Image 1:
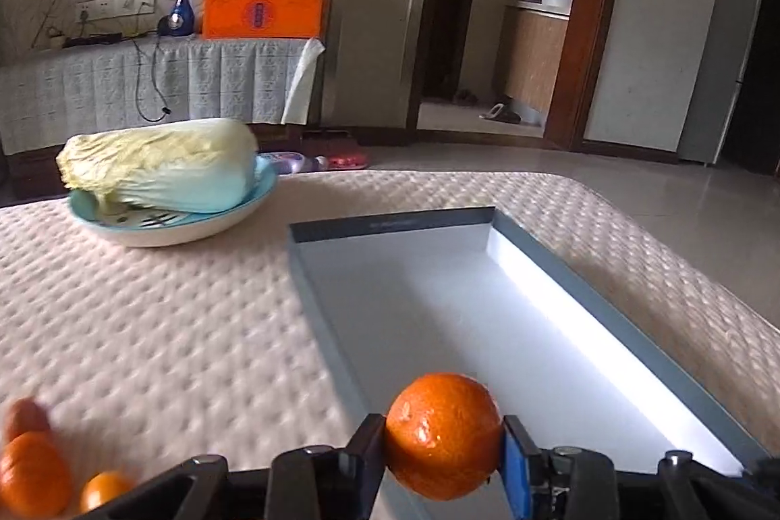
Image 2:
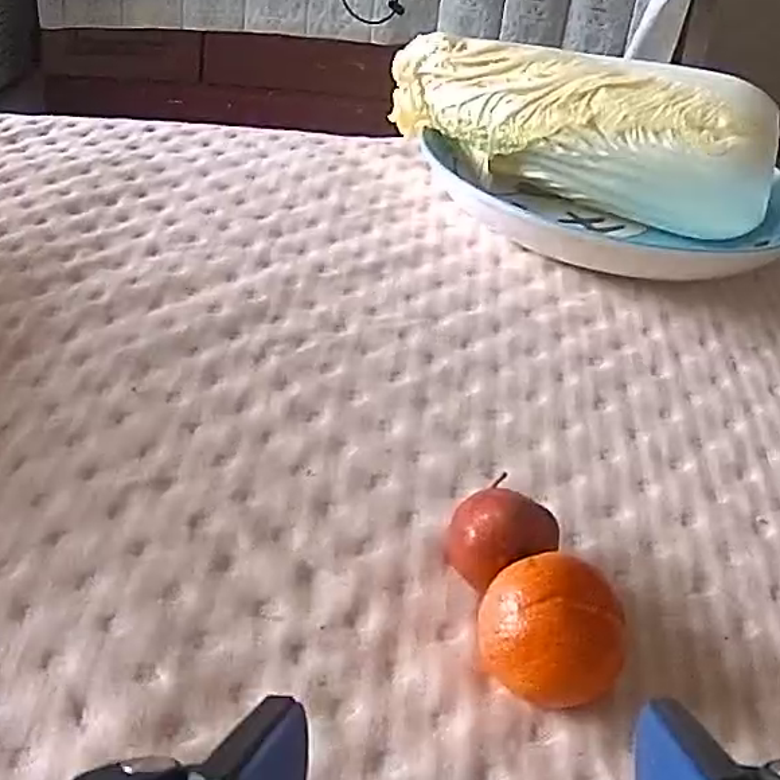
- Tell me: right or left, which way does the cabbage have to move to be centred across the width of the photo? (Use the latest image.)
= left
